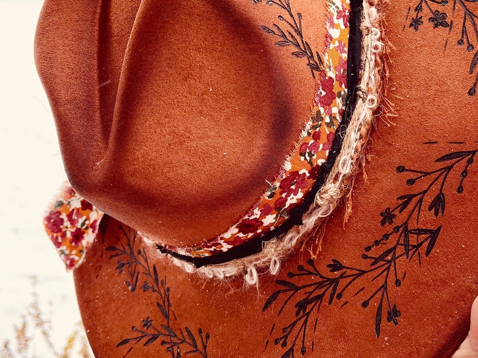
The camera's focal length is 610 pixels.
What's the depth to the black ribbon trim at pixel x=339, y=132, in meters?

0.333 meters

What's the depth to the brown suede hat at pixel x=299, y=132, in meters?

0.305 meters

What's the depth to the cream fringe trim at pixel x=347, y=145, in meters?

0.336 meters

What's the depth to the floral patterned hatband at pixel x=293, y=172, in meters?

0.316 meters

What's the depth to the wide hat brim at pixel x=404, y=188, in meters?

0.328 meters

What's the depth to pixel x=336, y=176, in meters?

0.337 meters

